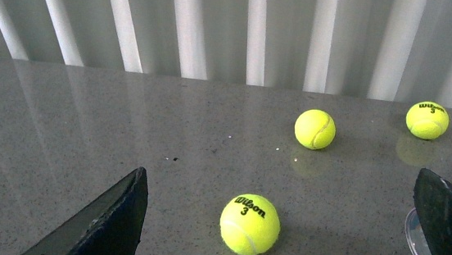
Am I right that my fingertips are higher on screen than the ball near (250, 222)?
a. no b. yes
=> b
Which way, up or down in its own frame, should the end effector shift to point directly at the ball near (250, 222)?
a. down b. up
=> a
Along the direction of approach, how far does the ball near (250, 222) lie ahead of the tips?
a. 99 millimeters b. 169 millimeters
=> b
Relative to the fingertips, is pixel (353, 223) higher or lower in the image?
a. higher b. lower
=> b
